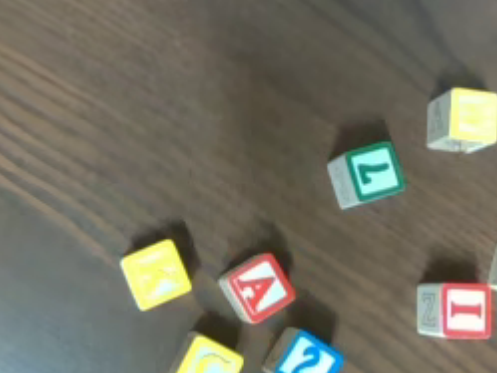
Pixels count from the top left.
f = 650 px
the yellow cube near (154, 270) breadth: 30 mm
depth of the yellow cube near (154, 270): 348 mm
